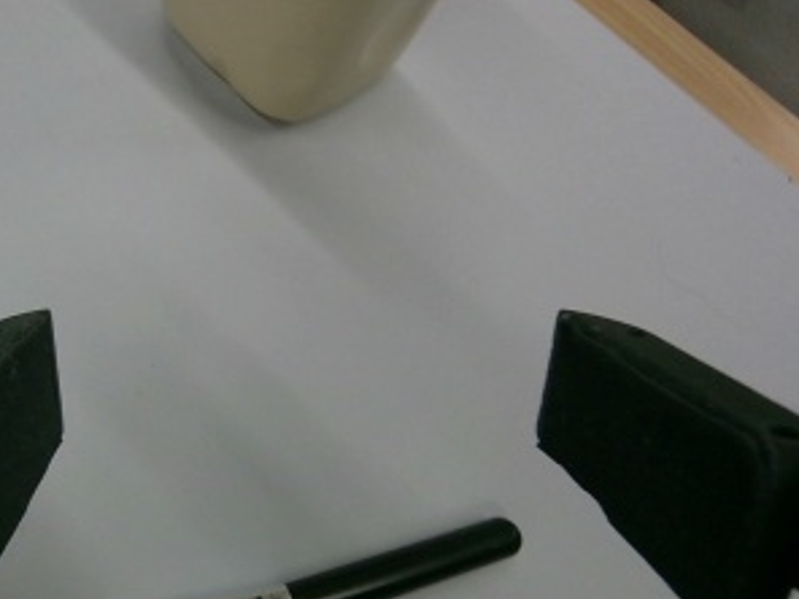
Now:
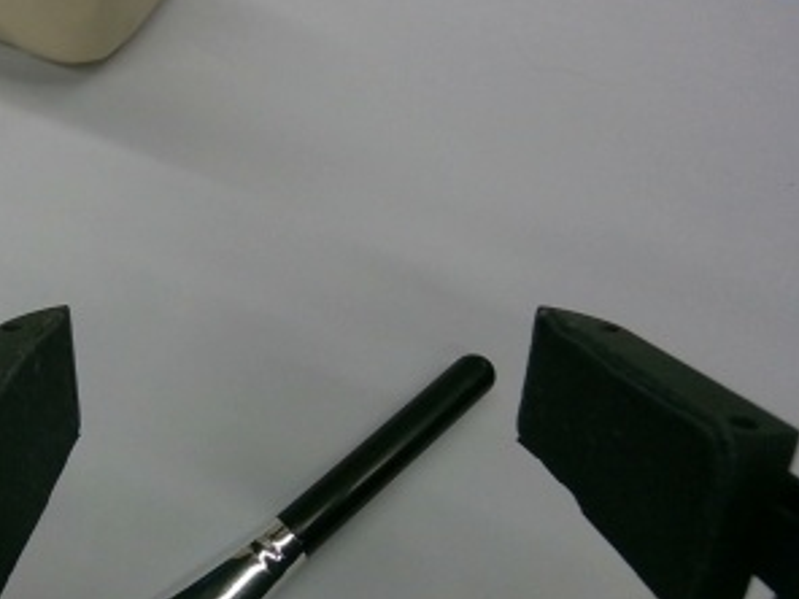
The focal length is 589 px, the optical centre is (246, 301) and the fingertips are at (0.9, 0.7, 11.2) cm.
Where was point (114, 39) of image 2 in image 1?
[311, 108]
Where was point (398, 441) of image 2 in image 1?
[410, 566]
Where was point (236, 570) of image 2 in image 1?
out of view
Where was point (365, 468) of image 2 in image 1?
[375, 577]
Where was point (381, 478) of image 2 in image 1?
[385, 594]
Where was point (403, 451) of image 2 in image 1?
[412, 578]
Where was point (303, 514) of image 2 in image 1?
[309, 592]
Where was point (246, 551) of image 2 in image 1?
out of view
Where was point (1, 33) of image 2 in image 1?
[221, 68]
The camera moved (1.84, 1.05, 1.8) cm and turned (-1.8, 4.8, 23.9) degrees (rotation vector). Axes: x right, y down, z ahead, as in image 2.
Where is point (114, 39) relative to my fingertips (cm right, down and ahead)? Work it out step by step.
In image 1: (311, 108)
Lens distortion: small
Without the rotation = (311, 108) rotated by (1.8, -4.8, -23.9) degrees = (175, 88)
Disparity in x = 175 - 114 = 61 px
Pixels from centre = 175 - 246 = -71 px
Depth = (focal length × move right - pixels from centre × move ahead) / disparity = (589 × 1.84 - (-71) × 1.8) / 61 = (1083.76 - (-127.8)) / 61 = 1211.56 / 61 = 19.9 cm
Right of the camera = (x - centre x) × depth / focal length = (114 - 246) × 19.9 / 589 = -4.5 cm
Down from the camera = (y - centre y) × depth / focal length = (39 - 301) × 19.9 / 589 = -8.9 cm
Offset = (right, down, depth) - fingertips = (-4.5, -8.9, 19.9) - (0.9, 0.7, 11.2) = (-5.4, -9.6, 8.7) cm
Is that point where the fingertips would close? no
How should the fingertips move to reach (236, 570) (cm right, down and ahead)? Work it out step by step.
In image 1: out of view, so can't triangulate
Depth by eye ≈ 13.2 cm
Right of the camera = (x - centre x) × depth / focal length = (236 - 246) × 13.2 / 589 = -0.2 cm
Down from the camera = (y - centre y) × depth / focal length = (570 - 301) × 13.2 / 589 = 6.0 cm
Offset = (right, down, depth) - fingertips = (-0.2, 6.0, 13.2) - (0.9, 0.7, 11.2) = (-1.1, 5.3, 2.0) cm
Is that point where the fingertips would close? no
